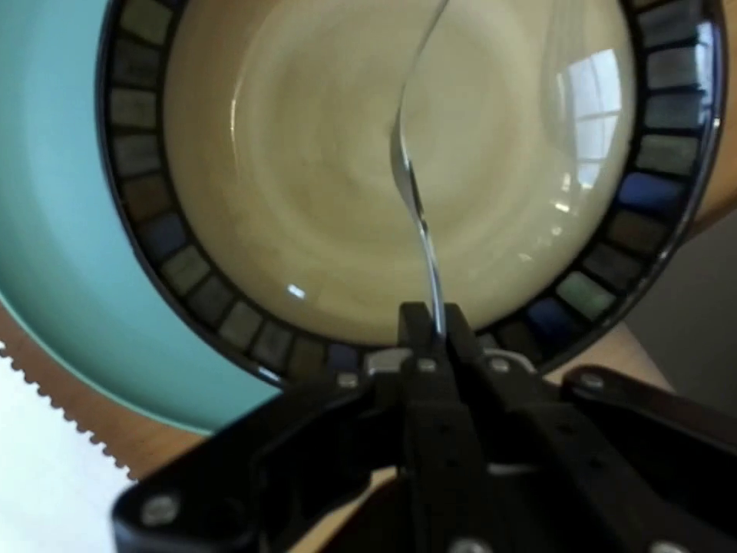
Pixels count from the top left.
The distance of the silver fork at pixel (x=411, y=177) from the bowl at pixel (x=245, y=326) is about 8.9 centimetres.
The bowl at pixel (x=245, y=326) has a depth from the camera of 20.6 centimetres.
From the viewpoint of this photo, the silver fork at pixel (x=411, y=177) is 23.0 centimetres away.
The distance between the lens and the spot at pixel (x=544, y=369) is 21.2 centimetres.
